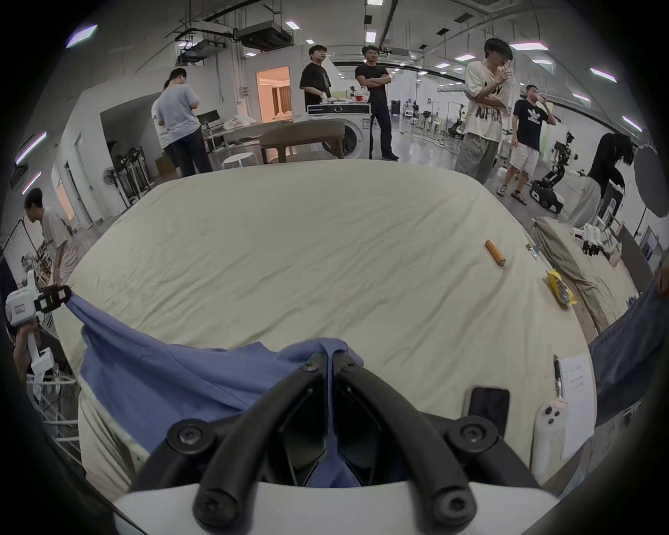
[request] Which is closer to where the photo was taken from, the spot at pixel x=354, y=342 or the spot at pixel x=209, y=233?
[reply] spot at pixel x=354, y=342
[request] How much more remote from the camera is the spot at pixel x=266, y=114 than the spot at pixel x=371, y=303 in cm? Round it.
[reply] 492
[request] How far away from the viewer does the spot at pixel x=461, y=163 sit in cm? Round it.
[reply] 173
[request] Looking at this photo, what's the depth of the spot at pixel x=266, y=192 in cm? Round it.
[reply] 62
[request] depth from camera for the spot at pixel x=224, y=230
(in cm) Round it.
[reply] 48
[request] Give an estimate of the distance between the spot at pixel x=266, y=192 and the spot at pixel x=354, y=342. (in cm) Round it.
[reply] 57
